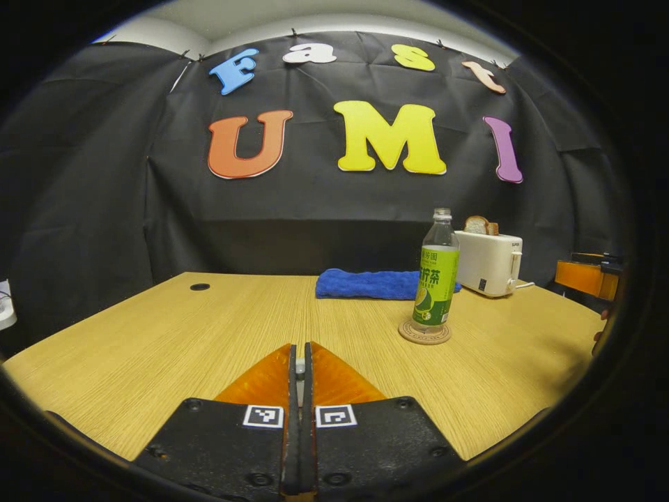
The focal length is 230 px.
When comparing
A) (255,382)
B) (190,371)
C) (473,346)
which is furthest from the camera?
(473,346)

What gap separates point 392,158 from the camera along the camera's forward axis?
2.043ft

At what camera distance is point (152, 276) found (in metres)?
0.678

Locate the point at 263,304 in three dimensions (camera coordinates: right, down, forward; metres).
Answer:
(-0.149, 0.129, 0.442)

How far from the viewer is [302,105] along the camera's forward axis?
62.8 cm

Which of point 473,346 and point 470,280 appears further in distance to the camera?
point 470,280

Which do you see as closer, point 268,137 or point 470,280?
point 470,280

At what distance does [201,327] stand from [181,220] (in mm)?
572

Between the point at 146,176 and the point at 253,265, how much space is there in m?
0.633

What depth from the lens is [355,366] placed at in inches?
9.45

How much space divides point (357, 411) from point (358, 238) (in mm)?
608

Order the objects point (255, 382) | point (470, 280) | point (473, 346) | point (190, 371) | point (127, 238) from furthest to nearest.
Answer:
point (127, 238), point (470, 280), point (473, 346), point (190, 371), point (255, 382)

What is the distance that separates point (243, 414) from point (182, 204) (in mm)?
832

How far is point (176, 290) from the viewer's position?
0.471m

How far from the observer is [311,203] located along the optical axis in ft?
2.140

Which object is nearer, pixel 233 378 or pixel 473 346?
pixel 233 378

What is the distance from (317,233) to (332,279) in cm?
18.2

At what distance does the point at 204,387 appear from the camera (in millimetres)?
166

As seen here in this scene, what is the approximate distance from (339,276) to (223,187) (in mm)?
506

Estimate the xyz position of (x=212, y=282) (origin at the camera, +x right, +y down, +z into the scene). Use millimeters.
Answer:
(-349, 105, 565)

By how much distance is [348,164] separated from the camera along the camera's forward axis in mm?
640

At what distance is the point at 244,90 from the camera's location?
0.634 meters

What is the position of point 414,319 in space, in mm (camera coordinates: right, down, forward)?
(132, 122, 325)
